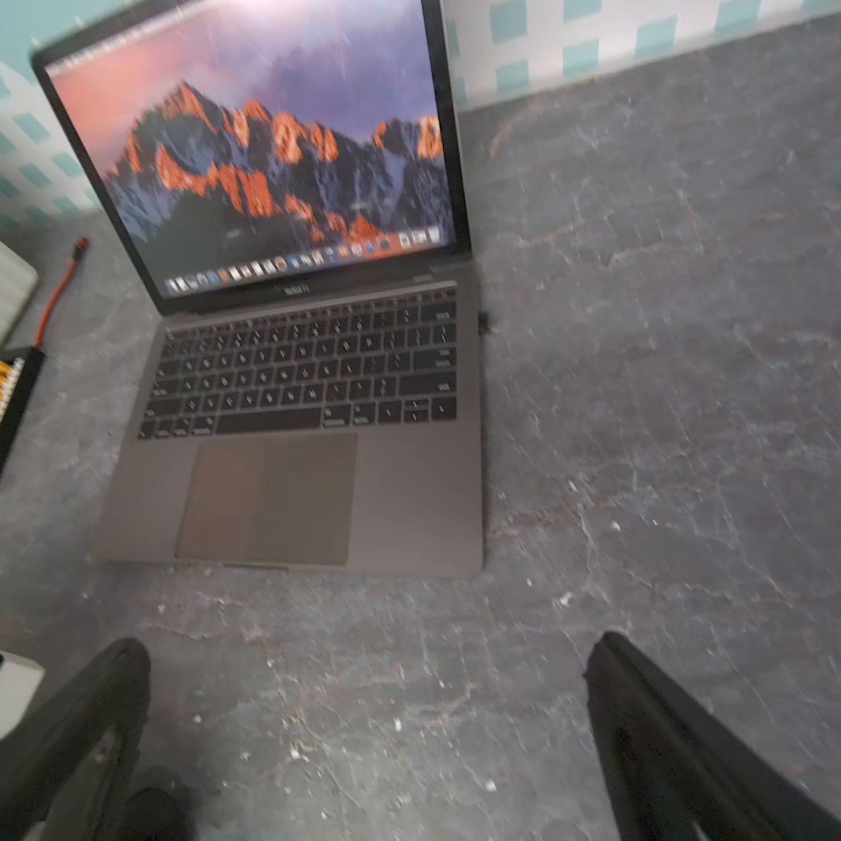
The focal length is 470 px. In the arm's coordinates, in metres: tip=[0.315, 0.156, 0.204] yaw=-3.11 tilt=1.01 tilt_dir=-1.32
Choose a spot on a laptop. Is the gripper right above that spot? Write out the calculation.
Laptop: at (258, 124)
Spot straight below the gripper: (487, 683)
Gap right in the picture: about -0.111 m
Gap up in the picture: about 0.337 m
Picture right, in the arm's axes = (cos(yaw), sin(yaw)) = (cos(-3.11), sin(-3.11)) = (-1.000, -0.032)
Picture up, in the arm's axes = (-sin(yaw), cos(yaw)) = (0.032, -1.000)
Move = gap right * picture right + gap up * picture up = -0.111 * (-1.000, -0.032) + 0.337 * (0.032, -1.000) = (0.122, -0.333) m
Goal = tip + move = (0.315, 0.156) + (0.122, -0.333) = (0.437, -0.177) m
Length of the move = sqrt(0.122^2 + (-0.333)^2) = 0.355 m
Lined up (within 0.02 m)? 0.355 >= 0.02, so no
